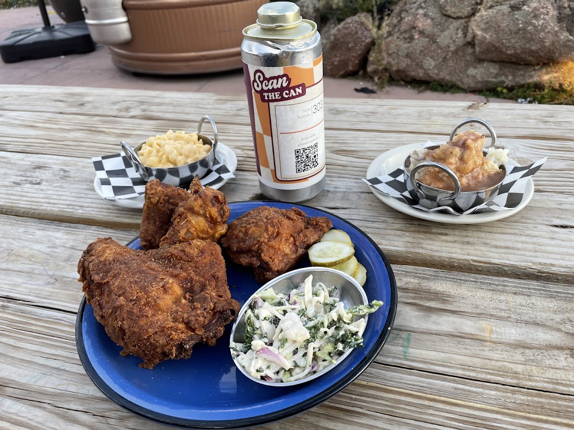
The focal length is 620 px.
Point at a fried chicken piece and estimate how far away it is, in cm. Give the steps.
Position in the image: (158, 297)
Endpoints: (79, 280), (237, 312)
Apparent size = sqrt((237 - 79)^2 + (312 - 280)^2) = 161 px
Physical size: about 14.5 cm
Distance = focal length * physical size / apparent size = 620 * 14.5 / 161 = 55.8 cm
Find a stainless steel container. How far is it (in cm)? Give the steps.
Position in the image: (445, 195)
Endpoints: (415, 194), (502, 165)
Apparent size = sqrt((502 - 415)^2 + (194 - 165)^2) = 92 px
Physical size: about 9.6 cm
Distance = focal length * physical size / apparent size = 620 * 9.6 / 92 = 64.7 cm
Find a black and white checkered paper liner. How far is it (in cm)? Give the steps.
Position in the image: (493, 204)
Endpoints: (369, 185), (524, 187)
Apparent size = sqrt((524 - 369)^2 + (187 - 185)^2) = 155 px
Physical size: about 17.2 cm
Distance = focal length * physical size / apparent size = 620 * 17.2 / 155 = 68.8 cm
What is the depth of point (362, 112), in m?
0.923
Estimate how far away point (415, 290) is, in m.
0.600
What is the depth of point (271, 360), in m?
0.510
